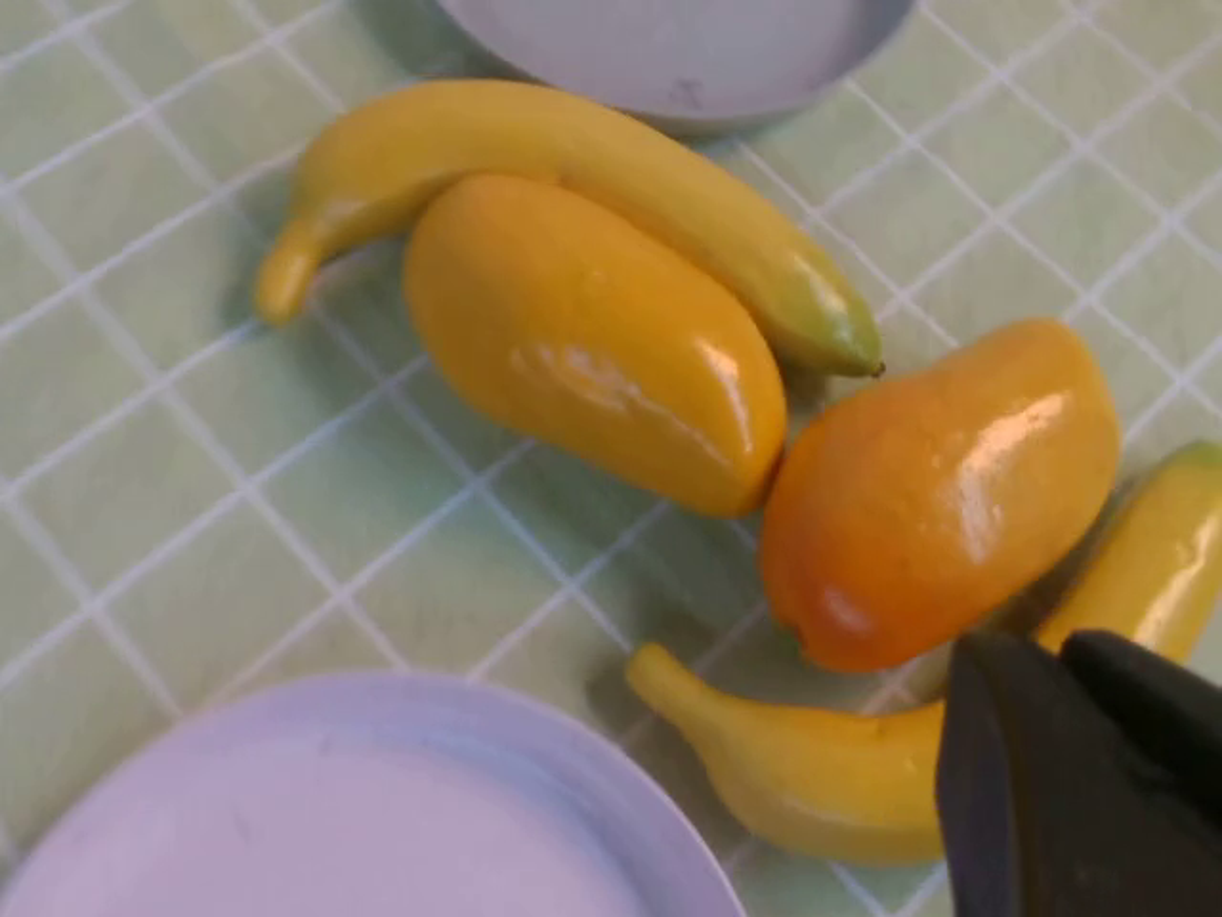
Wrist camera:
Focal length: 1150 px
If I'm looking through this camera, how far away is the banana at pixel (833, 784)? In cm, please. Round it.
It's roughly 27 centimeters from the lens.
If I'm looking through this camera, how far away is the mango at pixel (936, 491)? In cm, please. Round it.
It's roughly 28 centimeters from the lens.
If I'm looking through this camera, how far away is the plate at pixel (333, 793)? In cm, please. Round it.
It's roughly 29 centimeters from the lens.
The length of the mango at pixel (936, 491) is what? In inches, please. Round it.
Approximately 4 inches.
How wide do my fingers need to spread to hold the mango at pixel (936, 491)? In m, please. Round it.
Around 0.06 meters, I'd say.
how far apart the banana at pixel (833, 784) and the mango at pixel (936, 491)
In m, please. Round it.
Close to 0.07 meters.
